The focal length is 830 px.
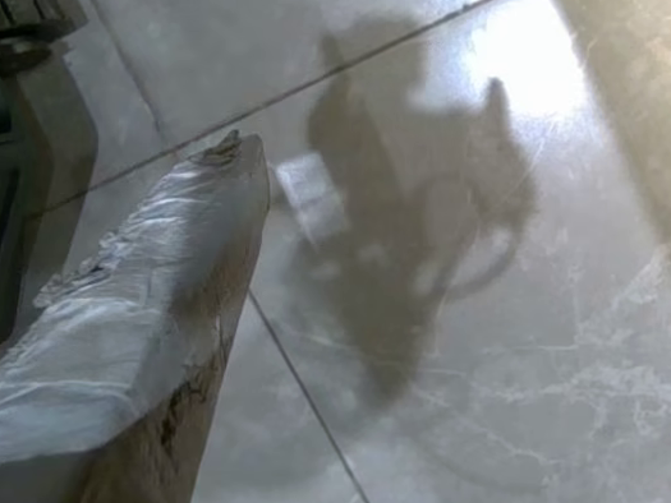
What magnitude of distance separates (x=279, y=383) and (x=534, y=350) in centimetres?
22.9

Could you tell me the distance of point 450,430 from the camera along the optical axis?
752mm

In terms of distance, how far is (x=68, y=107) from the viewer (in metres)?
0.743

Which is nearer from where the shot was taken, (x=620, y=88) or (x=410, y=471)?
(x=620, y=88)

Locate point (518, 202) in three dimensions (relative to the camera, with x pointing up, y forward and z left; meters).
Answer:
(0.042, 0.695, -0.157)

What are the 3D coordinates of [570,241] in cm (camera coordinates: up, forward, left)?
(0.8, 69.5, -20.3)

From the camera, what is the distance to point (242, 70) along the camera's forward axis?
71.1 centimetres

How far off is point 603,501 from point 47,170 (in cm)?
57.0

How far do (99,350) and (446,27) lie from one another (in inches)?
24.64

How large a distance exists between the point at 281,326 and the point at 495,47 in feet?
0.998

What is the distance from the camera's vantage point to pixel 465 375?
73.7 cm

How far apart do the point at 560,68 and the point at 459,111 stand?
0.092m

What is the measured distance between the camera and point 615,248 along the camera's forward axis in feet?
2.263

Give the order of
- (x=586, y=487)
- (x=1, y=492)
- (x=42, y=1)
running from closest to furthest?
(x=1, y=492) < (x=42, y=1) < (x=586, y=487)

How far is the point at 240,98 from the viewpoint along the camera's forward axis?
0.716 meters

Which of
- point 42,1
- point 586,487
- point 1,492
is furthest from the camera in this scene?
point 586,487

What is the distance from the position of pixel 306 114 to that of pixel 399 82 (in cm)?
8.3

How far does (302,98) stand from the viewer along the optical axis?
0.708 m

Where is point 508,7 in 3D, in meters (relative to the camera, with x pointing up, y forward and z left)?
(0.202, 0.662, -0.141)

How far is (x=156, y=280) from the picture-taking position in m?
0.101

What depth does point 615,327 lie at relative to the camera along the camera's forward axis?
705 mm

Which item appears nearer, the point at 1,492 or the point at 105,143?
the point at 1,492

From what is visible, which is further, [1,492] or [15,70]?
[15,70]
